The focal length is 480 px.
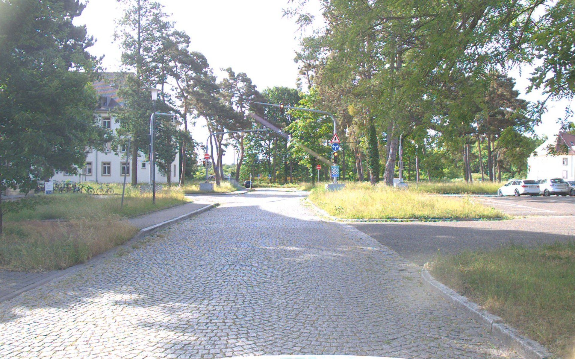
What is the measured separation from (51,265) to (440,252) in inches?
307

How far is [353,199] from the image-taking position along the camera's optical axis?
869 inches

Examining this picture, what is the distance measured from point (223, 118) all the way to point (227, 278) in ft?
169

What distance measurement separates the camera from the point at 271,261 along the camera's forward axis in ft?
29.3

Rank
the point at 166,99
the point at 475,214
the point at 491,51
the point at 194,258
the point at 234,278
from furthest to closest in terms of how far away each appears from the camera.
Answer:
the point at 166,99 → the point at 475,214 → the point at 194,258 → the point at 491,51 → the point at 234,278

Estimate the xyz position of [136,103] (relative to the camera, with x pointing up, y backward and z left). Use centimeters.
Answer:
(733, -5078, 1632)

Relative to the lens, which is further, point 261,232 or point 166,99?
point 166,99

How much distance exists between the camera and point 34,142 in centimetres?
1016

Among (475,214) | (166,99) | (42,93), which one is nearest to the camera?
(42,93)

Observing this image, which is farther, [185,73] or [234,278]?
[185,73]

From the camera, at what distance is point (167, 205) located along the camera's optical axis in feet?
79.4

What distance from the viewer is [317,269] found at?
829 cm

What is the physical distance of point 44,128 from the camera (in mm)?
12229

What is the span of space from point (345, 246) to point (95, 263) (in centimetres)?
541

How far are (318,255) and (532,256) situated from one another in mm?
3825

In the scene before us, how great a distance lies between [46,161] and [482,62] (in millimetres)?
8808

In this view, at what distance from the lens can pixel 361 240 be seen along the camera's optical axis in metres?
12.7

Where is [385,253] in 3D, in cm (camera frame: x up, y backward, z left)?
(-162, -1070, -207)

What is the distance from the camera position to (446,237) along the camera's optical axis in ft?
41.7

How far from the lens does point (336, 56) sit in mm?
9452

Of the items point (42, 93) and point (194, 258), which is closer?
point (194, 258)

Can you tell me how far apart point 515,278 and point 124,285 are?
5.49 metres

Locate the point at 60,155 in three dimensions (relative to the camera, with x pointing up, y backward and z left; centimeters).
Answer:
(48, -1141, 546)
